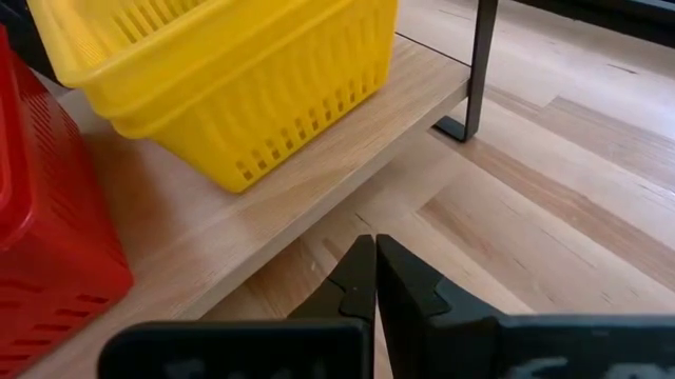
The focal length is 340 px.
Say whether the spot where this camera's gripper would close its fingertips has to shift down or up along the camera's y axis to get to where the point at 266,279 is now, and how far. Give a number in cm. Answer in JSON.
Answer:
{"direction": "down", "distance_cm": 2.6}

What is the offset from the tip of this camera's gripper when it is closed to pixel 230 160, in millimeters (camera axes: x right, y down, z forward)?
(-52, -30, 17)

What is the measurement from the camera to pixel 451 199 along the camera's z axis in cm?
17.6

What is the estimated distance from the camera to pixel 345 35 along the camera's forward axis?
12.3cm

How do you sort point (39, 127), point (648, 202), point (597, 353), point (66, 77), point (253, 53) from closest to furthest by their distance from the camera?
point (597, 353)
point (66, 77)
point (253, 53)
point (39, 127)
point (648, 202)

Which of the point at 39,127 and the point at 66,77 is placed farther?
the point at 39,127

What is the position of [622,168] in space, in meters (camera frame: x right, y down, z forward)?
(0.136, -0.011, 0.166)

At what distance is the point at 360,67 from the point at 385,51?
1.5 centimetres

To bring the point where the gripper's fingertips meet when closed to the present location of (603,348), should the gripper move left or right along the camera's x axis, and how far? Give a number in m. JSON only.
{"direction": "right", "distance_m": 0.016}

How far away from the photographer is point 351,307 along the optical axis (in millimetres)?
62

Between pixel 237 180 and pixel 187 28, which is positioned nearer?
pixel 187 28

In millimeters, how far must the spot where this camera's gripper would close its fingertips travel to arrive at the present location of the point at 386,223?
68

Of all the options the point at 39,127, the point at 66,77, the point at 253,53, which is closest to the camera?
the point at 66,77

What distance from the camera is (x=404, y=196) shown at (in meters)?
0.183

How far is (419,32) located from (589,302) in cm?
20.9

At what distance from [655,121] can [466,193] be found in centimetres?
10.6

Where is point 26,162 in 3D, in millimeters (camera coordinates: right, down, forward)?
(-88, -8, 94)

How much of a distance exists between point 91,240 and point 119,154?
8.1cm

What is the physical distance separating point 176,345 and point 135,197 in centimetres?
14.7

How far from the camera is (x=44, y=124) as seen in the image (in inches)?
5.31

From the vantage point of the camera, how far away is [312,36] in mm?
112

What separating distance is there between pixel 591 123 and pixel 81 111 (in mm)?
296

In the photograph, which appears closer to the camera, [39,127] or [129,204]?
[39,127]

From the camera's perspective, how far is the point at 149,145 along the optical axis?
177 millimetres

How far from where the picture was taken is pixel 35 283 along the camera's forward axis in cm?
9.6

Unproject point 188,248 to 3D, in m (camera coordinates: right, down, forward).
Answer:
(-0.063, 0.023, 0.138)

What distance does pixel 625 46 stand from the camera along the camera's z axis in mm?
210
